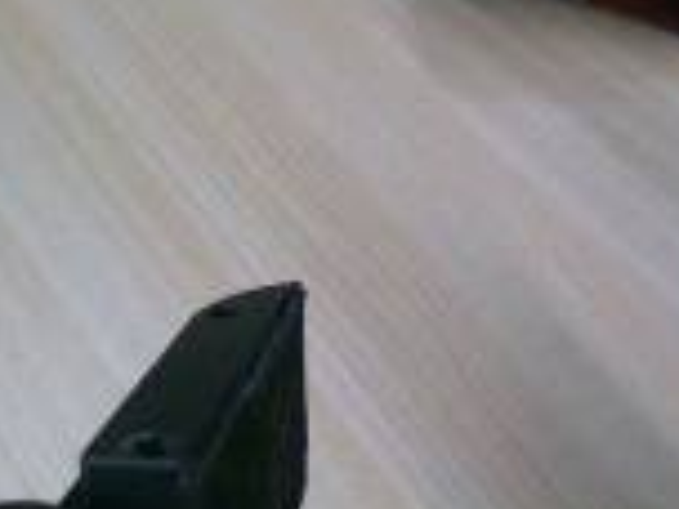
Input: How much distance separates the camera from point 475,118? (Unit: metres)
Output: 0.185 m
Input: Could you tell me how far apart point 368,87 and point 475,118 really are? (Unit: metres)
Output: 0.023 m
Input: Is it more than 0.1 m from the camera to point 399,301?
Output: yes
Input: distance from camera to point 109,60? (Unit: metres)
Output: 0.213 m
Input: Quick one: depth of point 154,265? (Unit: metres)
Output: 0.192 m
